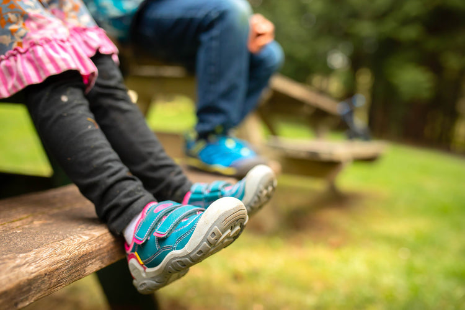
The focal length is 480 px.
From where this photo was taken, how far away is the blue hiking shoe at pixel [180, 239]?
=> 55.2 cm.
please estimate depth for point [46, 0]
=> 67.9 cm.
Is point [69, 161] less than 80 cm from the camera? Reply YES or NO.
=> YES.
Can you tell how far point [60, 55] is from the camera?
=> 59.7 cm.
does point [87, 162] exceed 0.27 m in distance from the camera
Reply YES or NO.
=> YES.
